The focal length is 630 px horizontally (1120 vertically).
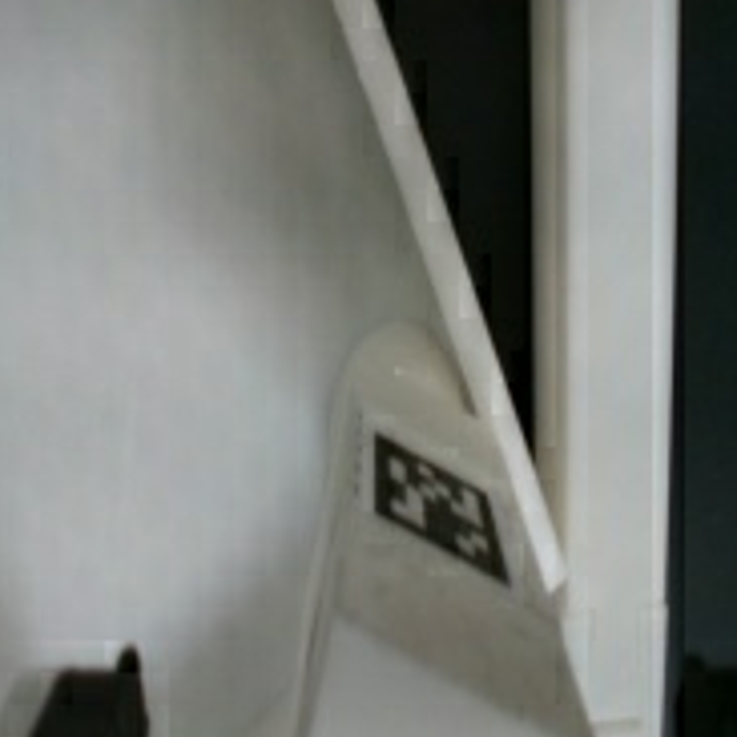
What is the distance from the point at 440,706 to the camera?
0.067 metres

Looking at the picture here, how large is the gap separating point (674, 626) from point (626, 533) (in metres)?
0.046

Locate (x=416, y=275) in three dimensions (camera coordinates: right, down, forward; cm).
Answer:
(1.1, -1.2, 15.1)

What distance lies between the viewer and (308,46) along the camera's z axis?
14.3 centimetres

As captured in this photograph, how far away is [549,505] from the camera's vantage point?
0.456ft

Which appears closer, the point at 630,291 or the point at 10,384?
the point at 630,291

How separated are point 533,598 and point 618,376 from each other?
0.051 meters

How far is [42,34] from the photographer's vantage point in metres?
0.144

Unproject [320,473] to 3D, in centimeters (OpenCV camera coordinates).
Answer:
(-1.2, 1.5, 15.8)

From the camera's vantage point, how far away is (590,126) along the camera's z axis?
0.397ft

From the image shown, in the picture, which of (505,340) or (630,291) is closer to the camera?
(630,291)

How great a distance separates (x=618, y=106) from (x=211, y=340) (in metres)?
0.094

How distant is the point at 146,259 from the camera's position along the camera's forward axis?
15.1 cm

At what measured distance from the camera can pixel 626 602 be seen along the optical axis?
135 millimetres

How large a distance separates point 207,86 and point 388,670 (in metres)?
0.103

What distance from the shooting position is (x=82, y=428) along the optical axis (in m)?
0.157

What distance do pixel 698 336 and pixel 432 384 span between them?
2.66 inches

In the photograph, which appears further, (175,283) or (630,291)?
(175,283)

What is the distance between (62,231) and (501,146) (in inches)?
4.09

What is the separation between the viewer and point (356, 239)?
0.149 m

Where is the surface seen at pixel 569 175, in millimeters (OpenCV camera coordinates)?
(39, -21, 123)
